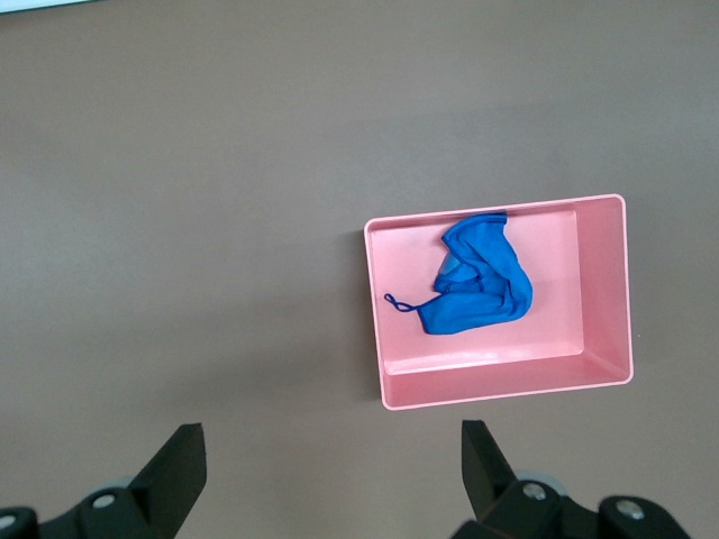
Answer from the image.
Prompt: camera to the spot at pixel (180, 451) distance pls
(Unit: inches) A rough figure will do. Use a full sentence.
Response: The range from the camera to the spot at pixel (180, 451) is 5 in.

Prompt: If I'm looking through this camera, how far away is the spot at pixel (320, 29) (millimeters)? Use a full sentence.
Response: The distance from the camera to the spot at pixel (320, 29) is 596 mm.

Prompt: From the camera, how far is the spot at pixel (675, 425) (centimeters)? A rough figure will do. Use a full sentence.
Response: The spot at pixel (675, 425) lies at roughly 66 cm from the camera.

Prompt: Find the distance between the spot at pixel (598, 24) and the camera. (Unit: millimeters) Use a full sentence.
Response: The spot at pixel (598, 24) appears at a camera distance of 600 mm.

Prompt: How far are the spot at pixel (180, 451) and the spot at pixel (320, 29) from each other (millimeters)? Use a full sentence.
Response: The 3D distance between the spot at pixel (180, 451) and the spot at pixel (320, 29) comes to 607 mm.

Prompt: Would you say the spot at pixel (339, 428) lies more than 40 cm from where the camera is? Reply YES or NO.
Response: YES

